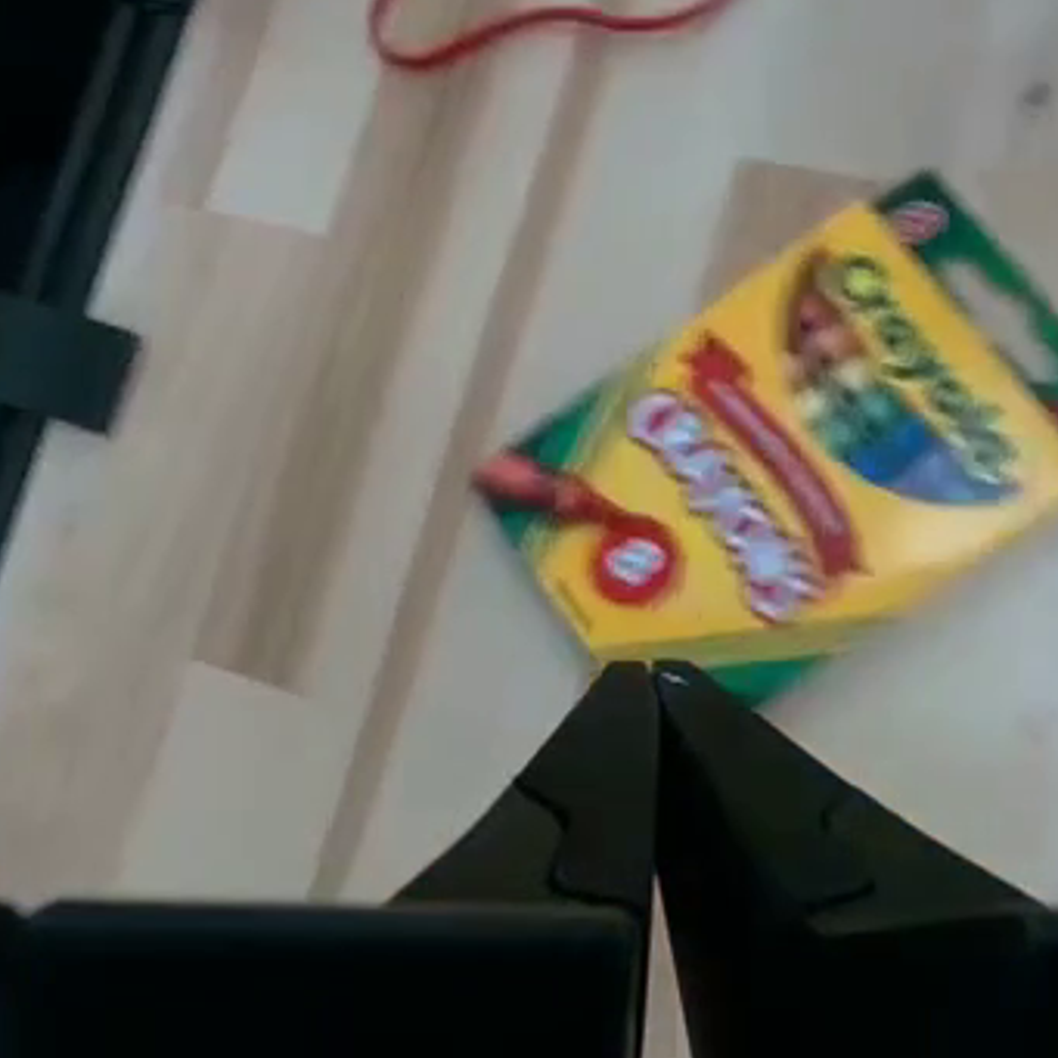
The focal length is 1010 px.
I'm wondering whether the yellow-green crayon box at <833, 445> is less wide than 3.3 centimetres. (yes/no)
no
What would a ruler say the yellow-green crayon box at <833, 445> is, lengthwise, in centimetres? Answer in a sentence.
End to end, the yellow-green crayon box at <833, 445> spans about 11.5 centimetres.
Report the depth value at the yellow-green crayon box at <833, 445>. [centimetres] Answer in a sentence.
Along the camera's viewing axis, the yellow-green crayon box at <833, 445> is 19.2 centimetres out.
